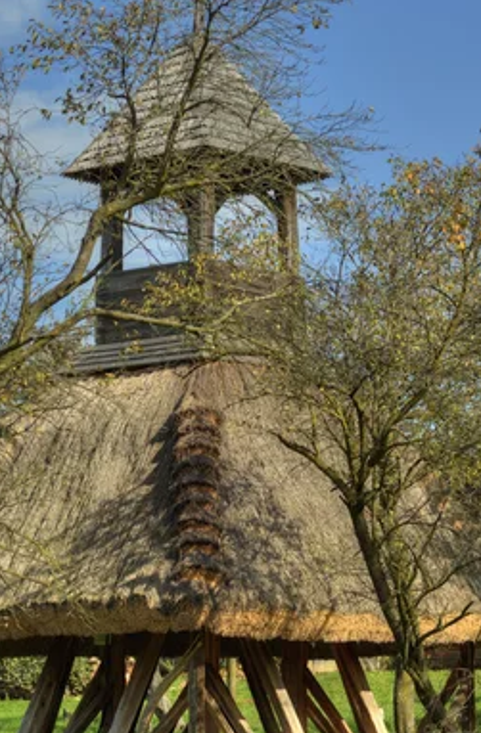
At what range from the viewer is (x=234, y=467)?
69.2 feet

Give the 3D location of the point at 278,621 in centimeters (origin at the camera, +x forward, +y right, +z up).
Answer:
(1918, 53, -356)

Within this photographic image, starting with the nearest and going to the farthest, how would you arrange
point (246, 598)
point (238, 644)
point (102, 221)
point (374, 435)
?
point (102, 221), point (374, 435), point (246, 598), point (238, 644)

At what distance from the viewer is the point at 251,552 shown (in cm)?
1977

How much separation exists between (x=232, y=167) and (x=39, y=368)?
269 centimetres

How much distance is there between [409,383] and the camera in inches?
620

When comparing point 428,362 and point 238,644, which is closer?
point 428,362

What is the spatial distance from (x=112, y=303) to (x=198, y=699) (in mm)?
6932

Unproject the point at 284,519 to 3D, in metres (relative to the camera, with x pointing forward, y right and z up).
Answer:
(20.75, 0.67, -2.32)

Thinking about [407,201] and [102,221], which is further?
[407,201]

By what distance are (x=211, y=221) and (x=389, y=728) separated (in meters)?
13.7

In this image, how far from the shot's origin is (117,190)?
1306 centimetres

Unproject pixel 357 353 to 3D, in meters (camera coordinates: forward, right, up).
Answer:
(15.63, 1.33, 0.15)

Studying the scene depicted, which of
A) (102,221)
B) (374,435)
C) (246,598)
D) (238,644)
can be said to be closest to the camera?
(102,221)

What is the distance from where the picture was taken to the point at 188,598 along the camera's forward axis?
18248 millimetres

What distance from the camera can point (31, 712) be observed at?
70.1ft

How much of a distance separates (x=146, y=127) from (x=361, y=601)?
362 inches

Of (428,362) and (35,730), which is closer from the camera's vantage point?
(428,362)

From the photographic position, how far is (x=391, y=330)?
15908mm

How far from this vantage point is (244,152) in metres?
13.4

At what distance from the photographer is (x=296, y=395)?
16208mm

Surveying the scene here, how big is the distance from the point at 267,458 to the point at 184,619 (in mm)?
4119

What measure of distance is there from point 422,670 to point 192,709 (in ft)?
21.1
